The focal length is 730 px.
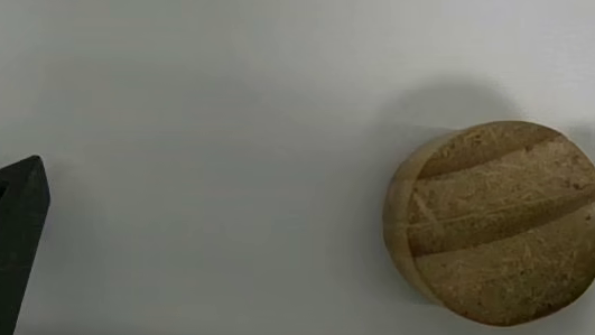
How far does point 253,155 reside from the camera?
14.1 centimetres

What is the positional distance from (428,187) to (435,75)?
0.125 feet

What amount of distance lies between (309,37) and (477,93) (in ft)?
0.113

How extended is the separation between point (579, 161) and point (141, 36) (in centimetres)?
8.2

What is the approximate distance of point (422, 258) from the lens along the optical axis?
11.2 centimetres

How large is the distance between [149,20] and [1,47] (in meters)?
0.029

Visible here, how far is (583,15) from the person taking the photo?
14.6 centimetres

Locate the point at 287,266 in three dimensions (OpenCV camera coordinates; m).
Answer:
(-0.002, 0.019, 0.141)

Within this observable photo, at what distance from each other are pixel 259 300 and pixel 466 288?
45 mm

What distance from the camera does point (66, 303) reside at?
139 mm

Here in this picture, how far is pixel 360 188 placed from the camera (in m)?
0.143

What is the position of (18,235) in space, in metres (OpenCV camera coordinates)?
(-0.041, 0.010, 0.105)

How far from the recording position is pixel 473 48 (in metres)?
0.144

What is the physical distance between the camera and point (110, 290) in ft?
0.456

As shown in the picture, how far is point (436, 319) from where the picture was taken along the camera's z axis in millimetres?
144

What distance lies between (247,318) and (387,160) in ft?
0.135

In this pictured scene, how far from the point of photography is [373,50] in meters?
0.143

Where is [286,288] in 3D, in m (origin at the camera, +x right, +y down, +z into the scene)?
(-0.002, 0.024, 0.141)
